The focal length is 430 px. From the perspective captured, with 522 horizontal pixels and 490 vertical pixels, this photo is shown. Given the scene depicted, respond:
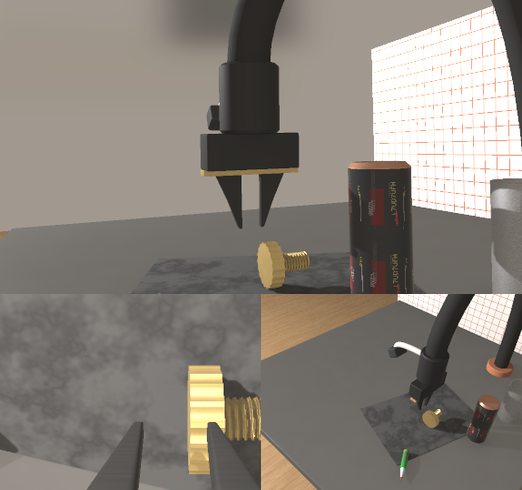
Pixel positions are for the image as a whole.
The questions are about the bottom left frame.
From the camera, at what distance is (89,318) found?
195 mm

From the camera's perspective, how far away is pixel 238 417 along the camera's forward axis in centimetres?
18.4

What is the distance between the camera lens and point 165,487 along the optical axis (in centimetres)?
25.4

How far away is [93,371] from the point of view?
0.695 feet

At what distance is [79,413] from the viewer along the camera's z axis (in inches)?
8.98

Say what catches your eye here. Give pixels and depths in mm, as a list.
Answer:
- bolt (236,416): 185 mm

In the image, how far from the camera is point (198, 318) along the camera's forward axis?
19.0 cm
